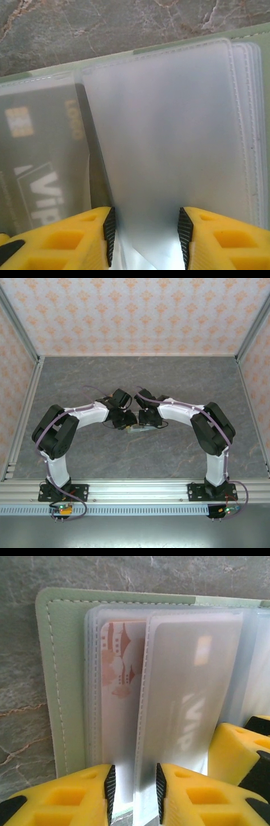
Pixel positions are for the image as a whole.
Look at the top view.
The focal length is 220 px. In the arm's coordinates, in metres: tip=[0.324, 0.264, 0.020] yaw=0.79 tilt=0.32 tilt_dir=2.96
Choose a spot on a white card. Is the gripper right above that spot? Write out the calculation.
White card: at (27, 163)
Spot straight below the gripper: (148, 216)
Gap right in the image ~ -0.052 m
Gap up in the image ~ 0.021 m
Image right, in the arm's axes = (cos(yaw), sin(yaw)) = (cos(0.79), sin(0.79)) = (0.704, 0.710)
Image up, in the arm's axes = (-sin(yaw), cos(yaw)) = (-0.710, 0.704)
Move = gap right * image right + gap up * image up = -0.052 * (0.704, 0.710) + 0.021 * (-0.710, 0.704) = (-0.052, -0.022) m
New position = tip + move = (0.324, 0.264) + (-0.052, -0.022) = (0.272, 0.242) m
Distance to move = sqrt((-0.052)**2 + (-0.022)**2) = 0.056 m
Lined up (within 0.02 m)? 0.056 >= 0.02, so no
